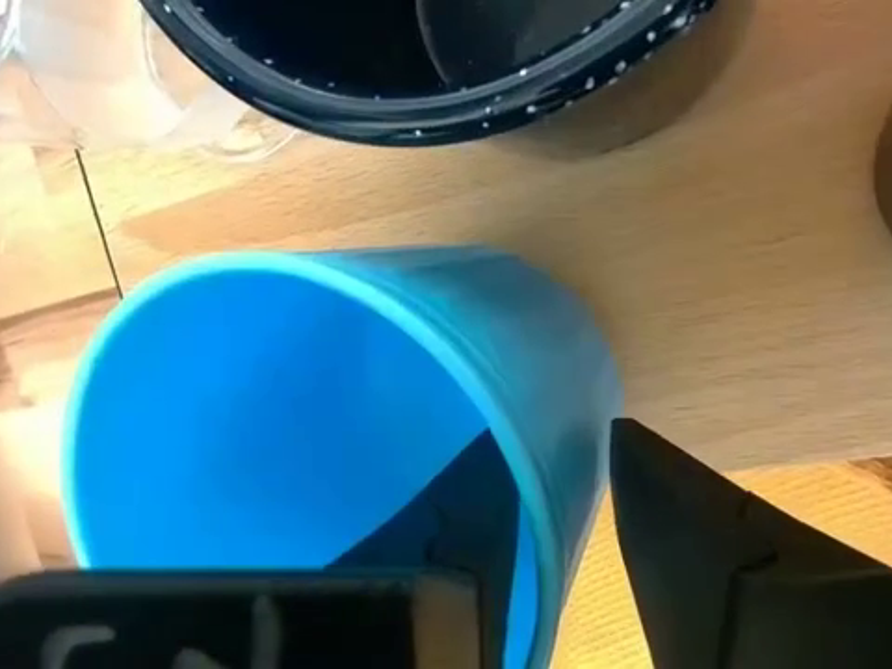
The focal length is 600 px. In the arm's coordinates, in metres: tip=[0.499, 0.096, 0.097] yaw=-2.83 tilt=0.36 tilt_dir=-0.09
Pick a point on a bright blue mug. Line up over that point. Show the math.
Bright blue mug: at (294, 380)
Where the gripper would land: (574, 440)
Error right in the picture ≈ -0.069 m
Error up in the picture ≈ 0.002 m
Picture right, in the arm's axes = (cos(yaw), sin(yaw)) = (cos(-2.83), sin(-2.83)) = (-0.952, -0.307)
Picture up, in the arm's axes = (-sin(yaw), cos(yaw)) = (0.307, -0.952)
Move = error right × picture right + error up × picture up = -0.069 × (-0.952, -0.307) + 0.002 × (0.307, -0.952) = (0.066, 0.019) m
New position = tip + move = (0.499, 0.096) + (0.066, 0.019) = (0.565, 0.115) m
Distance to move = √(0.066² + 0.019²) = 0.069 m
Lined up to begin with (within 0.02 m)? 0.069 ≥ 0.02, so no
